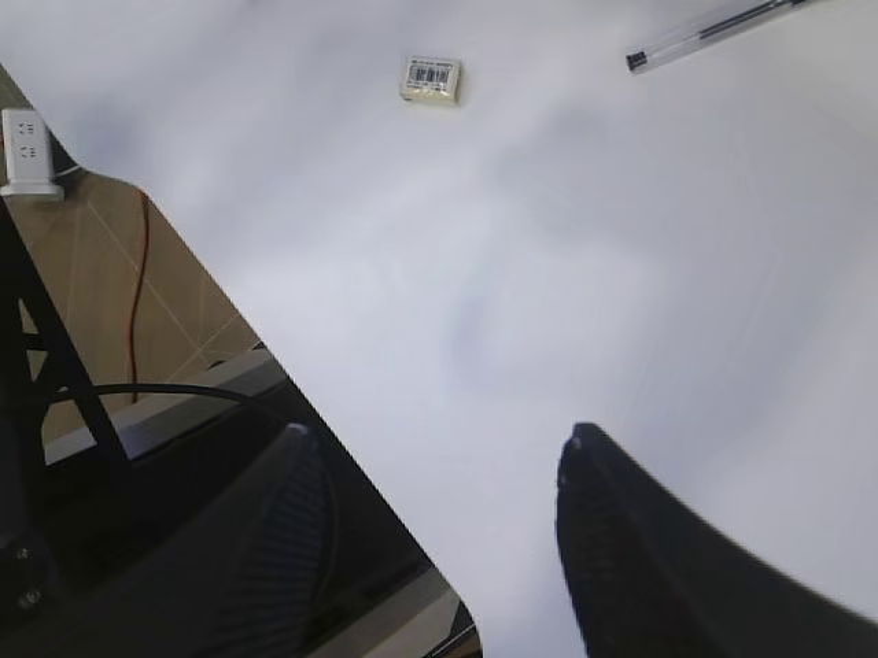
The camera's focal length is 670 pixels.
The distance separating the eraser from the fingertips is 0.297 m.
